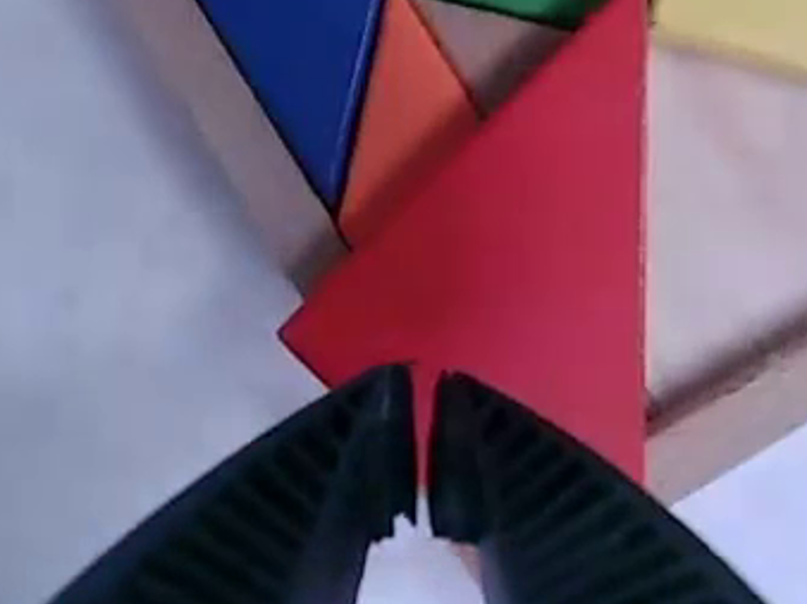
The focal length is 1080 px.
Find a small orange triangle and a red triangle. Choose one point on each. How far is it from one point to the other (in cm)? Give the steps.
Small orange triangle: pixel (419, 113), depth ≈ 15.3 cm
Red triangle: pixel (502, 275), depth ≈ 14.9 cm
Gap in the image plane ≈ 2.6 cm
Depth gap = 15.3 − 14.9 = 0.4 cm
Total distance = √(gap in the image plane² + depth gap²) = √(2.6² + 0.4²) = 2.6 cm
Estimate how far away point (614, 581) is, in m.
0.095
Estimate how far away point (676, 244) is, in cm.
16.6
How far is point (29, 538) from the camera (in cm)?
16.0
